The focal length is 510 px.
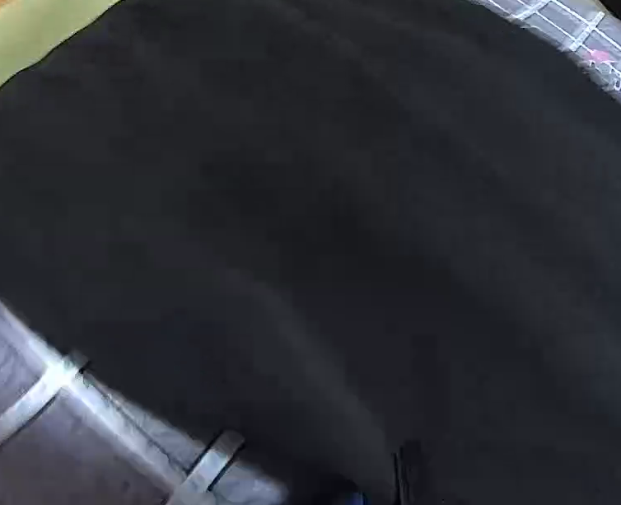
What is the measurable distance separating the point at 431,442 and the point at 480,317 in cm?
4.1

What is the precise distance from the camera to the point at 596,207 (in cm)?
18.3

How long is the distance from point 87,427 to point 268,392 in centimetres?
4.2

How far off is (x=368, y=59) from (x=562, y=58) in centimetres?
14.3

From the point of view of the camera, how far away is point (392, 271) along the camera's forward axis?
0.141 meters

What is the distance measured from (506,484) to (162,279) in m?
0.101

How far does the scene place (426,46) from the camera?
0.218 metres

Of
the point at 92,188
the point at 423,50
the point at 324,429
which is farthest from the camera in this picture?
the point at 423,50

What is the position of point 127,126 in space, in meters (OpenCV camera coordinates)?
(-0.057, -0.040, 0.147)

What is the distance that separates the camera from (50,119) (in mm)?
142

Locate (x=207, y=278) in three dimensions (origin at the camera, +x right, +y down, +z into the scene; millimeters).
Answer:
(-26, 6, 124)

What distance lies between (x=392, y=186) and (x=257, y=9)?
0.098 metres

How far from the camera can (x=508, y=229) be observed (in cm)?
16.1

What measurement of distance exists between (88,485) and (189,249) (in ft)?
0.205

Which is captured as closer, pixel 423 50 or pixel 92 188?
pixel 92 188

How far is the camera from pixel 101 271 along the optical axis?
119 millimetres

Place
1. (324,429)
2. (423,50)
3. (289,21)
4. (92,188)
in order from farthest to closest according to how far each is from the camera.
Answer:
(423,50), (289,21), (92,188), (324,429)

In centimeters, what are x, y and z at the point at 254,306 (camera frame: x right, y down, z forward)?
(-1.4, 1.3, 12.3)

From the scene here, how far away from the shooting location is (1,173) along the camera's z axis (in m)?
0.127

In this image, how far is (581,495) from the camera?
0.112 metres

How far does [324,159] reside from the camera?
6.21 inches
